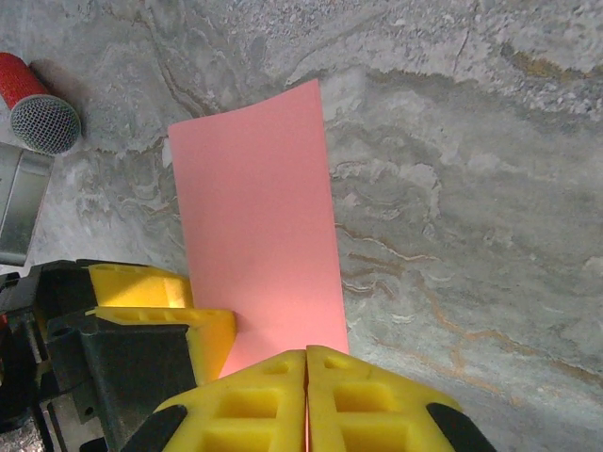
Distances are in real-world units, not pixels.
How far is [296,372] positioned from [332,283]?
71mm

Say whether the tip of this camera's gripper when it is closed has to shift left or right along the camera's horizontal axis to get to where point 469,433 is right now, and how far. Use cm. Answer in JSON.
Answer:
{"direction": "right", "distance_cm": 2.4}

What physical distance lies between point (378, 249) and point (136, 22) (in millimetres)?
220

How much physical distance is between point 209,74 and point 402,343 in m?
0.154

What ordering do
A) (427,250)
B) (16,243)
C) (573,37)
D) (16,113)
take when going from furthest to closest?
(16,113), (16,243), (427,250), (573,37)

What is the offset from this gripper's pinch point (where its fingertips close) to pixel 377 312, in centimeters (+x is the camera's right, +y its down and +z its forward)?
(2.6, -0.5, 3.9)

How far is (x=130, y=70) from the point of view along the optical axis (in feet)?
0.819

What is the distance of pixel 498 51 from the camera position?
94 mm

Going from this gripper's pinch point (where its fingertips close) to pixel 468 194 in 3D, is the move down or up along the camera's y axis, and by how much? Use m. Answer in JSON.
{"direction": "up", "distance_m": 0.045}

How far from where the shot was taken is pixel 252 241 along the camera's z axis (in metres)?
0.175

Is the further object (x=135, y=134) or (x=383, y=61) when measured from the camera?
(x=135, y=134)

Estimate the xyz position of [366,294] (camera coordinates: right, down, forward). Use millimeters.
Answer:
(23, 25, 135)

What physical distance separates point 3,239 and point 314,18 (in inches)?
5.60

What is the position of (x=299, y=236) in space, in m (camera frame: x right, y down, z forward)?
(-0.002, 0.004, 0.154)

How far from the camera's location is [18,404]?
0.127m

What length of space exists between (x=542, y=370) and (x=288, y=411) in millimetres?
75

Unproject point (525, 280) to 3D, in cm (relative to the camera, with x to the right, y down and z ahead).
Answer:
(5.9, 1.4, 9.7)

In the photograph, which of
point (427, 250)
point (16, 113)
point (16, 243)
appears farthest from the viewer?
point (16, 113)

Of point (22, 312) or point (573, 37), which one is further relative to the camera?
point (22, 312)

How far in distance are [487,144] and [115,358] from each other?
0.461ft

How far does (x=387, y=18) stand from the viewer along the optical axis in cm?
11.4

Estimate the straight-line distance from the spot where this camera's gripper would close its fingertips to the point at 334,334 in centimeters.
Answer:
5.7

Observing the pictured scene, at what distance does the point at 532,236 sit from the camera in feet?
0.311

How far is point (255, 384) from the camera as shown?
2.82 inches

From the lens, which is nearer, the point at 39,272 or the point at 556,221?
the point at 556,221

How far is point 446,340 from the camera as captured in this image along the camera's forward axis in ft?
0.378

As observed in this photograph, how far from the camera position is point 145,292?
0.695 ft
